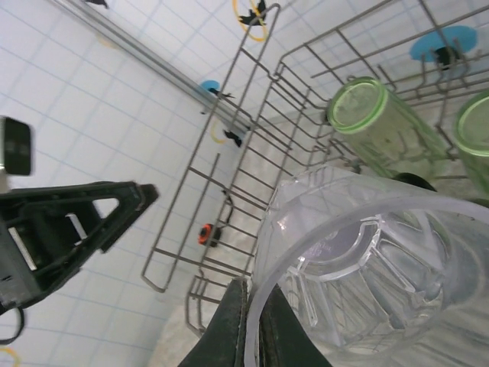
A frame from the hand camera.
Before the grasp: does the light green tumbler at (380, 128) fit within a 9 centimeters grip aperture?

Yes

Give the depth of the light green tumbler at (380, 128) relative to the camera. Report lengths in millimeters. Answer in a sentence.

The camera sees the light green tumbler at (380, 128) at a depth of 288 millimeters.

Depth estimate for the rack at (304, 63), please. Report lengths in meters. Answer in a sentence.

Along the camera's viewing axis, the rack at (304, 63) is 0.592 meters out.

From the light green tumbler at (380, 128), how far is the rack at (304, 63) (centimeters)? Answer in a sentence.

The distance from the light green tumbler at (380, 128) to the rack at (304, 63) is 35.7 centimeters.

